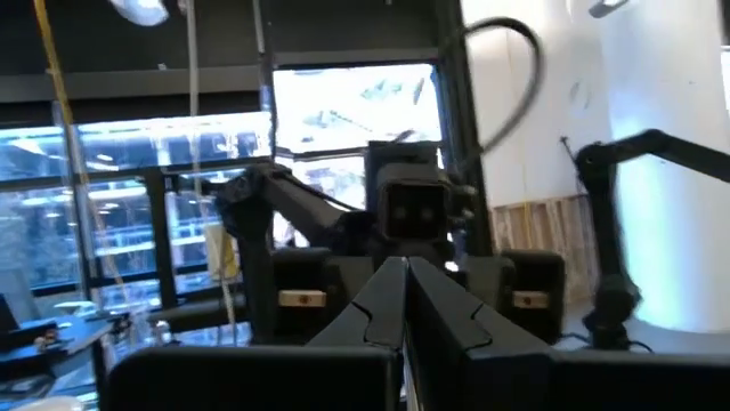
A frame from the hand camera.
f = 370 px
less depth (point [503, 113] vs point [518, 297]) = point [518, 297]
less depth (point [53, 104] vs point [313, 288]) = point [313, 288]
point [660, 61] z-depth (meters) = 2.69
distance from camera to point [21, 230] (meters) = 2.80
point [87, 250] z distance from camera (meters) = 2.90
point [53, 104] to point [87, 250] straight line (meters) = 1.13
